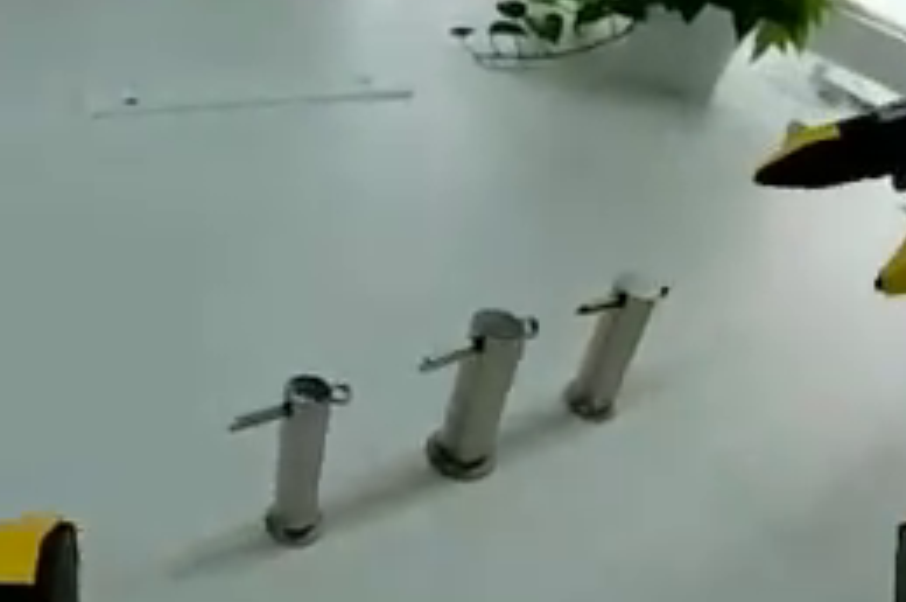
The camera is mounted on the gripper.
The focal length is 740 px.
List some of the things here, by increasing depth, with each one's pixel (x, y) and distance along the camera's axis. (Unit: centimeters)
silver metal cylinder: [302, 414], 19.4 cm
silver metal cylinder: [463, 446], 26.1 cm
silver metal cylinder: [620, 320], 29.9 cm

